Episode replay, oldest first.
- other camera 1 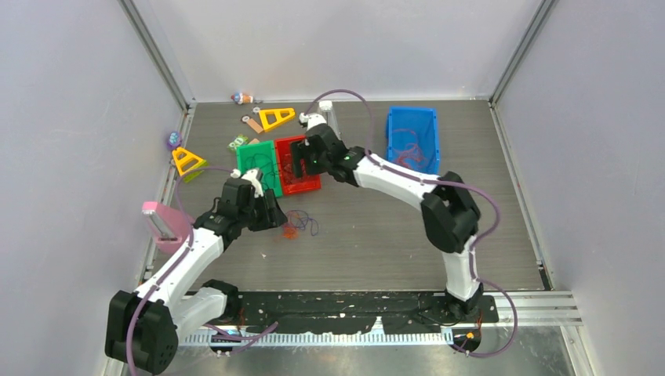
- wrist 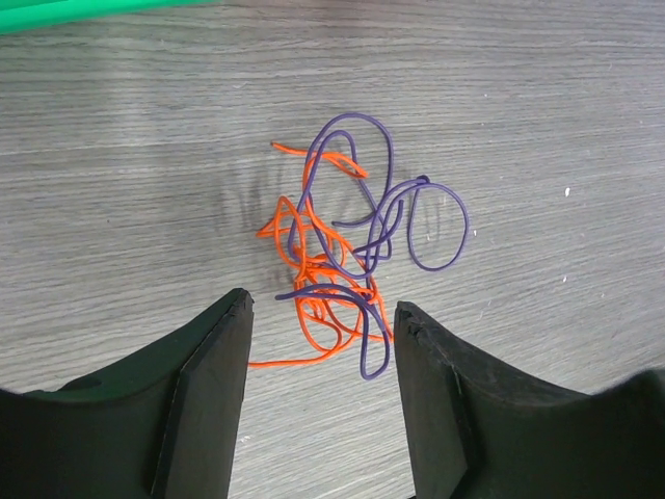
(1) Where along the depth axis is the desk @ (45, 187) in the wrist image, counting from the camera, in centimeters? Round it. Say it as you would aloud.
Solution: Seventeen centimetres.
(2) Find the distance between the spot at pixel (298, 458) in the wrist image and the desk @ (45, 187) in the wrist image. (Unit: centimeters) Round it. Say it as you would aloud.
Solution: Eighteen centimetres.
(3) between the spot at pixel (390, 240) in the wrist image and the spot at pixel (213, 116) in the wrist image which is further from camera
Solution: The spot at pixel (390, 240) in the wrist image.
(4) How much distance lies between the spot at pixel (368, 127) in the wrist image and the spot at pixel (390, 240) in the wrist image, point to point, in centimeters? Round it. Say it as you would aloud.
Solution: Six centimetres.
